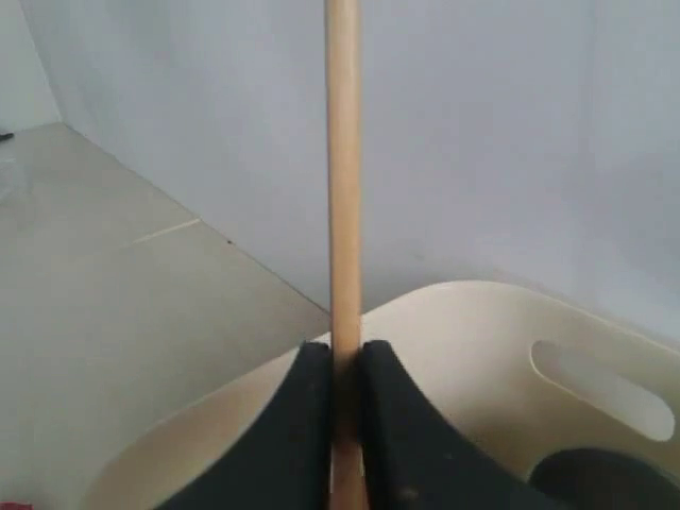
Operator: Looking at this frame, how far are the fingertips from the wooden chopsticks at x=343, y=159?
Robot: approximately 51 mm
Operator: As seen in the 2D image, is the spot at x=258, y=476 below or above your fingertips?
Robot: below
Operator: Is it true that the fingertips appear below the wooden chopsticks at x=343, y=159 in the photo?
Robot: yes
